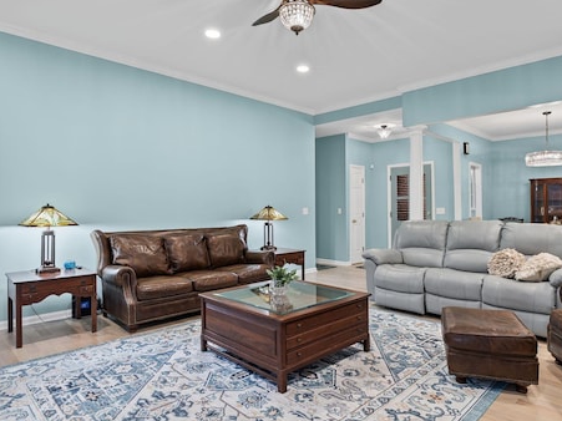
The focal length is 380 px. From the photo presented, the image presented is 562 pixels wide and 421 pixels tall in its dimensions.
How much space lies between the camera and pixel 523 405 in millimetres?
2236

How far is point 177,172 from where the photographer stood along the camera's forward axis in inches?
200

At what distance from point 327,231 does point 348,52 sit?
4.26m

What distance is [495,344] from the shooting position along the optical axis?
2.36 metres

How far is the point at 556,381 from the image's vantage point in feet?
8.30

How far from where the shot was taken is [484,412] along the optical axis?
2164 mm

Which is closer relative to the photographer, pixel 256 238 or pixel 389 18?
pixel 389 18

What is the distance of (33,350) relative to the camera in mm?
3263

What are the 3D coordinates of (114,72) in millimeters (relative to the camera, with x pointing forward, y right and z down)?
(4520, -1933, -1602)

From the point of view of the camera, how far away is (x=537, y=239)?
383 cm

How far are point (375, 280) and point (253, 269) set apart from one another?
1.46 m

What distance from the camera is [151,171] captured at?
4.84 m

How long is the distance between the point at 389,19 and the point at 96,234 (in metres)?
3.69

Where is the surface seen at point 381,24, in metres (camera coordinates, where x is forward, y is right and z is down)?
(3.63, 0.98, -1.79)

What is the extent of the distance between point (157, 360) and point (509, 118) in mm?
7044

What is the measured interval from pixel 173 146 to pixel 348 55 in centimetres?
247

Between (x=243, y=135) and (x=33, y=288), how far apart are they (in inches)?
135

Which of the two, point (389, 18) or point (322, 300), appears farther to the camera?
point (389, 18)

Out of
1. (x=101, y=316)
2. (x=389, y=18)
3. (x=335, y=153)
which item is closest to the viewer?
(x=389, y=18)

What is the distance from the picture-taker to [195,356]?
10.0 feet

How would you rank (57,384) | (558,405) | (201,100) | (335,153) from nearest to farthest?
(558,405)
(57,384)
(201,100)
(335,153)

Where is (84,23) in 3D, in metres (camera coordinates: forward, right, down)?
(3.70, -1.86, -1.78)

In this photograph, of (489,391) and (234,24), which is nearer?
(489,391)
